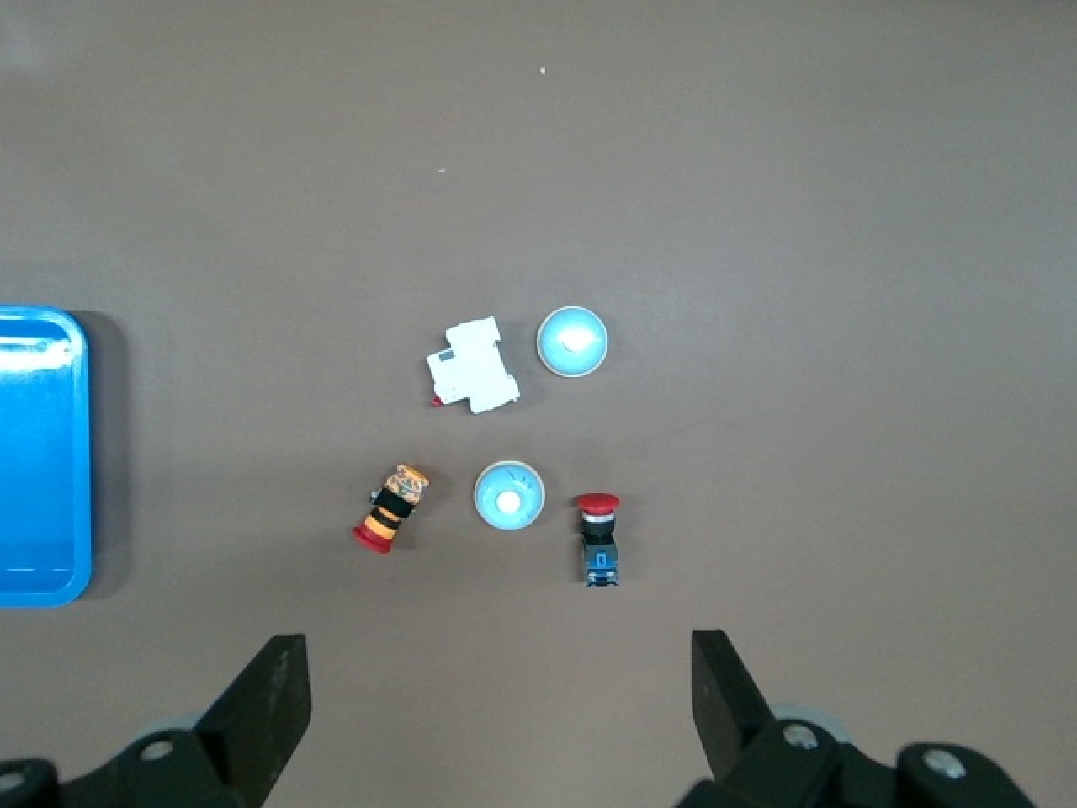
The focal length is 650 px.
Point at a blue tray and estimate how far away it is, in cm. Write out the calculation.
Position in the image: (42, 344)
Edge pixels: (45, 308), (45, 605)
Apparent size = 605 - 308 = 297 px
Real size ≈ 25.9 cm
Distance = focal length · real size / apparent size = 650 · 25.9 / 297 = 56.7 cm
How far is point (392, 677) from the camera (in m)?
0.611
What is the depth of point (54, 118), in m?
0.574
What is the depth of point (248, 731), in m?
0.119
